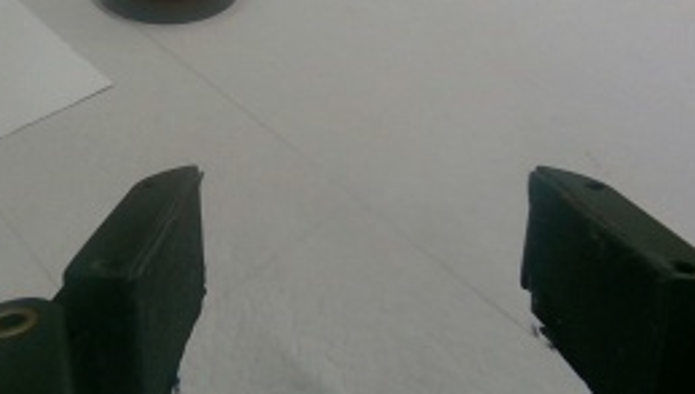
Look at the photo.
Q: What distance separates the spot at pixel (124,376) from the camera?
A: 2.7 inches
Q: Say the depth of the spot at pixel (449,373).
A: 6.4 inches
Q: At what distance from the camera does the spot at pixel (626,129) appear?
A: 9.6 inches
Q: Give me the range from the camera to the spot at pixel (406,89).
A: 9.6 inches
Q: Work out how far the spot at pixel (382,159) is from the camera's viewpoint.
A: 8.5 inches
